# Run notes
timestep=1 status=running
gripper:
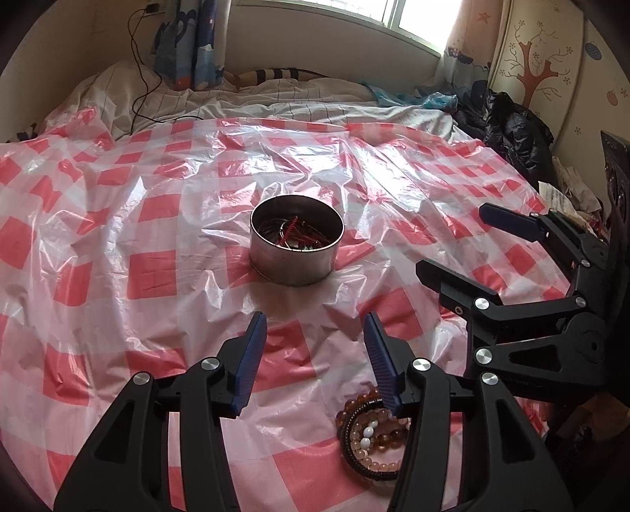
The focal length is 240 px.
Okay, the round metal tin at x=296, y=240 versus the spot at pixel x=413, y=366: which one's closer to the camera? The spot at pixel x=413, y=366.
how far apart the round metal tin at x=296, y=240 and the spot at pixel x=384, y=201 ~19.4 cm.
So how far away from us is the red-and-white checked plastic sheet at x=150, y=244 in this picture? ~22.7 cm.
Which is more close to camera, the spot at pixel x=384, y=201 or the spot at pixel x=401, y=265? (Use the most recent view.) The spot at pixel x=401, y=265.
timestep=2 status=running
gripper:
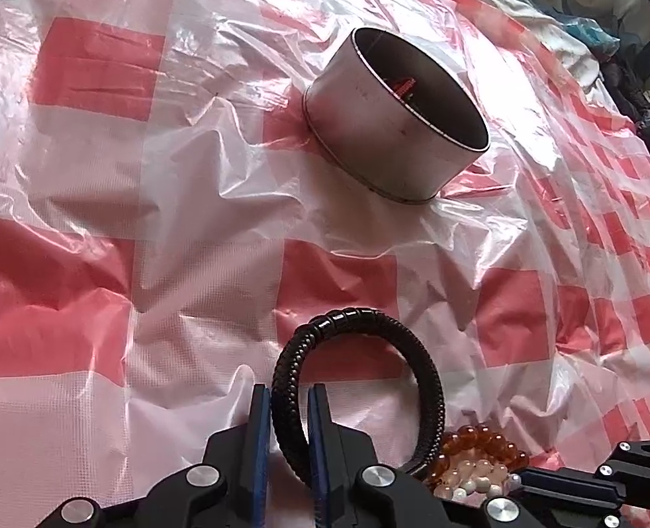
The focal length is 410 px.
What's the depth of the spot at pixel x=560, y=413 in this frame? ~20.8 cm.
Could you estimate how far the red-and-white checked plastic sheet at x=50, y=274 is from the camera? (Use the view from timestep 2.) ~11.0 cm.
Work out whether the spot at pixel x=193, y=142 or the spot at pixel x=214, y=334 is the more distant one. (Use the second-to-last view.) The spot at pixel x=193, y=142.
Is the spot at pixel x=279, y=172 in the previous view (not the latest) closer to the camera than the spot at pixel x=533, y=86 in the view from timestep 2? Yes.
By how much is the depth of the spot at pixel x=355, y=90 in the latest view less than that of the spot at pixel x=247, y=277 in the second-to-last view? 6.0 cm.
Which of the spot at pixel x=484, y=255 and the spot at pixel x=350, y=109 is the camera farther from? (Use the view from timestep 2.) The spot at pixel x=484, y=255.
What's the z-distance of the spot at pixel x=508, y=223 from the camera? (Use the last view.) ~24.0 cm.
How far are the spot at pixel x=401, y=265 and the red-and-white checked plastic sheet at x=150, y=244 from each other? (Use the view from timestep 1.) ~28.5 cm.
